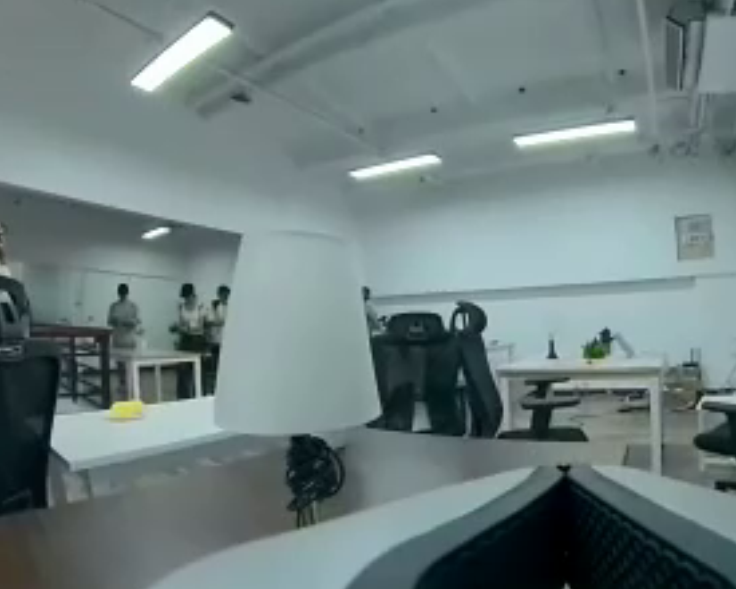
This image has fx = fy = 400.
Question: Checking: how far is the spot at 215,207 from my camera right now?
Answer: The spot at 215,207 appears at a camera distance of 4.52 metres.

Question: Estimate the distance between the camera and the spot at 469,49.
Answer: The depth of the spot at 469,49 is 2.99 metres.

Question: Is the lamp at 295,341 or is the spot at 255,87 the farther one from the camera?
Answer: When the lamp at 295,341 and the spot at 255,87 are compared by camera distance, the farther is the spot at 255,87.

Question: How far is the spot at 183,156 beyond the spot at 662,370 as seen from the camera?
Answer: From the camera, the spot at 183,156 is more distant than the spot at 662,370 by 2.53 metres.

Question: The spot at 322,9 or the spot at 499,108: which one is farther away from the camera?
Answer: Seen from the camera, of the spot at 322,9 and the spot at 499,108 the further one is the spot at 499,108.

